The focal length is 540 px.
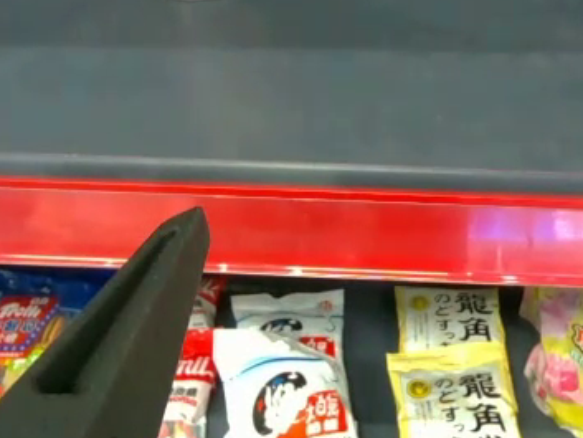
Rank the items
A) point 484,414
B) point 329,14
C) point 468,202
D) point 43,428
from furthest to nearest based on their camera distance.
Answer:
point 484,414 > point 329,14 > point 468,202 > point 43,428

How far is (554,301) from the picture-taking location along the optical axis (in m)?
0.410

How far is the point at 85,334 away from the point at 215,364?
1.329ft

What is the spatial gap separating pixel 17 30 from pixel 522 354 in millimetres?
477

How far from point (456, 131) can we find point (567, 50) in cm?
9.7

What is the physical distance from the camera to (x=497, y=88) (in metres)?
0.234

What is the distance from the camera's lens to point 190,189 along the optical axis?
20.3cm

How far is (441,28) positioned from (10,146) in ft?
0.681

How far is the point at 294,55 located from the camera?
27.3 cm

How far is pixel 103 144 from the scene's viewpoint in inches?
8.85

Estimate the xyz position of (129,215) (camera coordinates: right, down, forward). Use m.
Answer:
(-0.058, -0.001, 0.211)

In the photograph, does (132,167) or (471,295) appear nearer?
(132,167)

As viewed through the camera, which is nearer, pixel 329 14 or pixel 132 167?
pixel 132 167

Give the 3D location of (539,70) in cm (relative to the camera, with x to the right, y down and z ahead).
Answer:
(11.7, -7.0, 24.2)

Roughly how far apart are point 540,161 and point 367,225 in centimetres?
7.0

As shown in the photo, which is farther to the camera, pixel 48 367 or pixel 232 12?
pixel 232 12

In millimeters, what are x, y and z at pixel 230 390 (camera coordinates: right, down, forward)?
(-51, 148, 469)

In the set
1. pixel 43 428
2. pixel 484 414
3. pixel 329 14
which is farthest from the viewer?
pixel 484 414

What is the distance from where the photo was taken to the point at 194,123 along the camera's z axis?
0.233m

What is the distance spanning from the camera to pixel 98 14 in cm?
33.0

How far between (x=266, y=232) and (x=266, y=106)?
0.064 metres

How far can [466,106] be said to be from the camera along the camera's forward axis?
0.736ft

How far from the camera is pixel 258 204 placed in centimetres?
19.8
